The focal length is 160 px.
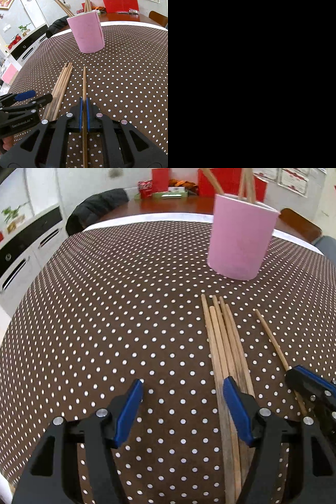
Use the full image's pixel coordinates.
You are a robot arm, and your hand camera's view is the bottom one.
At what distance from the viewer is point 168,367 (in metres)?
0.133

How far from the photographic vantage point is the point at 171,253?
22.5cm

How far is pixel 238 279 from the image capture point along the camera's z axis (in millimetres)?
189

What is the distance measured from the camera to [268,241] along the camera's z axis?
5.64 inches

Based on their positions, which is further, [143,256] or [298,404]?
[143,256]

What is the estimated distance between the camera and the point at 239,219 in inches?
4.84

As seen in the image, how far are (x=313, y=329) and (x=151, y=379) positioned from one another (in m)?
0.213

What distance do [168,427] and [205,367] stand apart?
0.193ft

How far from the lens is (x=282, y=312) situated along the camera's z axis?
0.522 ft

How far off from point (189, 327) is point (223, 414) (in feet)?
0.282

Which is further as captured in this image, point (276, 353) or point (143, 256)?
point (143, 256)

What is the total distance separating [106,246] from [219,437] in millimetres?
339

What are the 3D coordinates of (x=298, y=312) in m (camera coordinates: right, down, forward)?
(0.172, -0.033, 0.158)

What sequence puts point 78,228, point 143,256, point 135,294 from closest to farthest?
point 135,294, point 143,256, point 78,228

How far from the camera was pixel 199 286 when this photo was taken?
7.16 inches

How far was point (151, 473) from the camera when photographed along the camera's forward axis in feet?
0.283

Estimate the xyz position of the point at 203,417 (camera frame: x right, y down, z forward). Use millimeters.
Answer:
(26, 63, 109)
